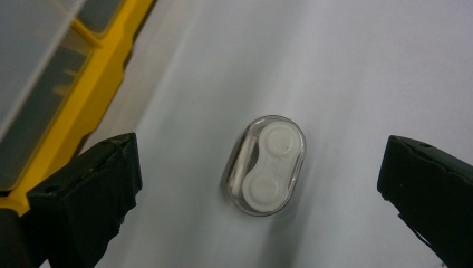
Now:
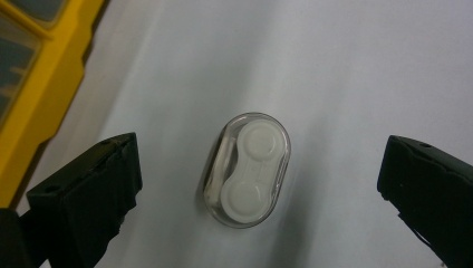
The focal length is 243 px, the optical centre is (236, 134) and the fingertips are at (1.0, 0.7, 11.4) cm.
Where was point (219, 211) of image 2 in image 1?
[241, 201]
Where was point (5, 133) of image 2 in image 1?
[57, 125]
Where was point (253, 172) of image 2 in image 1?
[272, 167]
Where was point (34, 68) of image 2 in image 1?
[84, 71]
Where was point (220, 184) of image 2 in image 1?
[242, 177]
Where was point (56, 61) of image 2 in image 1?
[103, 66]
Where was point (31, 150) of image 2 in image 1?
[76, 141]
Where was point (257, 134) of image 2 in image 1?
[276, 134]
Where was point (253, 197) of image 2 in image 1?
[272, 189]
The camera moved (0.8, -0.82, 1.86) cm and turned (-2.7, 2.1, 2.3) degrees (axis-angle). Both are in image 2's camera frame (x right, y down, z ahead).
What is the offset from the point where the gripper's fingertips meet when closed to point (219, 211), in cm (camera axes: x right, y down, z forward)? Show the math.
Same point in image 1: (241, 201)
Lens distortion: small
Without the rotation = (241, 201) rotated by (2.7, -2.1, -2.3) degrees = (235, 189)
Parallax in y = 189 - 211 = -22 px
Pixels from centre = 189 - 134 = 55 px
Depth = (focal length * move down - pixels from centre * move ahead) / parallax = (243 * (-0.82) - 55 * 1.86) / (-22) = (-199.26 - 102.3) / (-22) = -301.56 / (-22) = 13.7 cm
Right of the camera = (x - centre x) * depth / focal length = (219 - 236) * 13.7 / 243 = -1.0 cm
Down from the camera = (y - centre y) * depth / focal length = (211 - 134) * 13.7 / 243 = 4.3 cm
From the fingertips = (right, down, depth) - fingertips = (-1.0, 4.3, 13.7) - (1.0, 0.7, 11.4) = (-2.0, 3.6, 2.3) cm
Would closing now pinch that exact spot? no
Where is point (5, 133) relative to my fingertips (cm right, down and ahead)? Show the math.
Same point in image 1: (57, 125)
Lens distortion: small
Without the rotation = (57, 125) rotated by (2.7, -2.1, -2.3) degrees = (42, 121)
Parallax in x = 42 - 5 = 37 px
Pixels from centre = 42 - 236 = -194 px
Depth = (focal length * move right - pixels from centre * move ahead) / parallax = (243 * 0.8 - (-194) * 1.86) / 37 = (194.4 - (-360.84)) / 37 = 555.24 / 37 = 15.0 cm
Right of the camera = (x - centre x) * depth / focal length = (5 - 236) * 15.0 / 243 = -14.3 cm
Down from the camera = (y - centre y) * depth / focal length = (133 - 134) * 15.0 / 243 = -0.1 cm
From the fingertips = (right, down, depth) - fingertips = (-14.3, -0.1, 15.0) - (1.0, 0.7, 11.4) = (-15.3, -0.8, 3.6) cm
Would closing now pinch that exact spot? no
